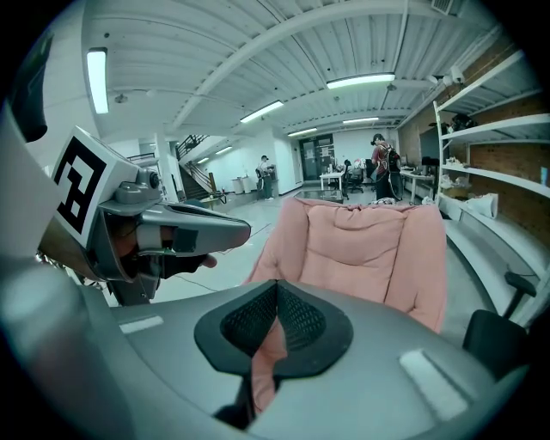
In this image, the depth of the pink chair at (361, 249) is roughly forty centimetres.
Measured from the camera, the point at (354, 119) is three hundred thirty-nine centimetres away.
Looking through the camera, the point at (191, 158) is about four hundred ninety-nine centimetres away.
For the point at (182, 113) versus the point at (361, 125), the deeper object is the point at (361, 125).
In this image, the depth of the point at (372, 198) is roughly three hundred forty-six centimetres.
The actual distance between the pink chair at (361, 249) and the point at (313, 119) is close to five hundred fifty-three centimetres.
The camera sees the point at (168, 271) at a depth of eleven centimetres.
